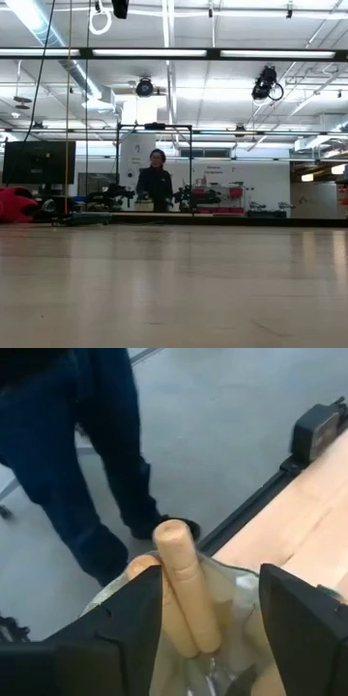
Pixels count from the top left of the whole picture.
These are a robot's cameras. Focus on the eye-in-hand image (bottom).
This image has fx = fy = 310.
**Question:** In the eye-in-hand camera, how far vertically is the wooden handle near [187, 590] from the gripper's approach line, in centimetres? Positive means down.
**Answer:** +2.3

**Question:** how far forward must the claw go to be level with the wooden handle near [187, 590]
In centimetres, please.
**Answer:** 2.8

